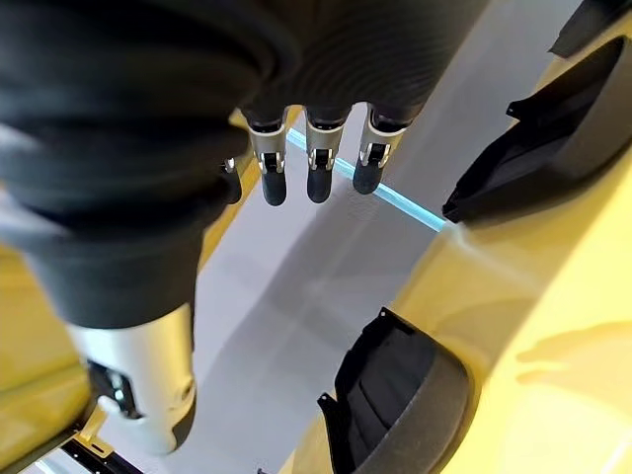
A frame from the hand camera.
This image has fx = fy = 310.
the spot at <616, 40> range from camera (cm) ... 24.9
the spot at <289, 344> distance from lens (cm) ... 76.5
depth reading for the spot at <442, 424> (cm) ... 20.3
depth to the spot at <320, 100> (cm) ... 8.2
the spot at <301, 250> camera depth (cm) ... 75.9
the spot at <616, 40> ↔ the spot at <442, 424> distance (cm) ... 33.6
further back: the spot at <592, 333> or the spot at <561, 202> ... spot at <561, 202>
